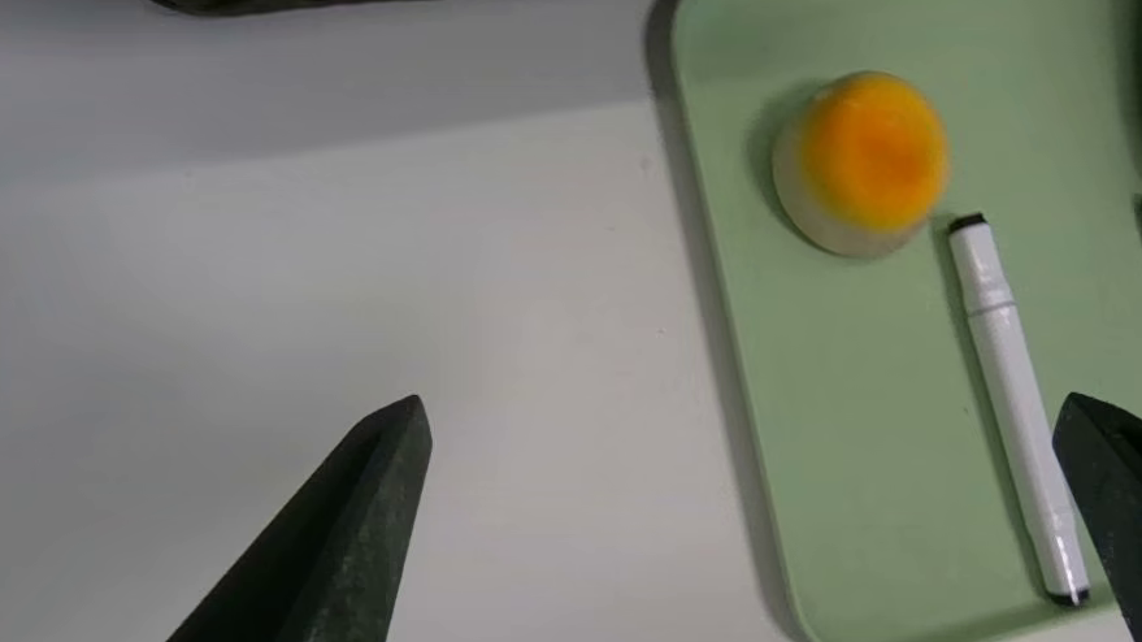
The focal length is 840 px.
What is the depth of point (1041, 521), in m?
0.323
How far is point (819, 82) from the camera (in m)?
0.324
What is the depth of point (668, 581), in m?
0.305
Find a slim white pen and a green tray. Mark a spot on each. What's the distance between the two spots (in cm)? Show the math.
Slim white pen: pixel (991, 307), depth: about 32.1 cm
Green tray: pixel (899, 532), depth: about 31.9 cm
Gap in the image plane: about 9.3 cm
Depth gap = 32.1 - 31.9 = 0.2 cm
Total distance = sqrt(gap in the image plane^2 + depth gap^2) = sqrt(9.3^2 + 0.2^2) = 9.3 cm
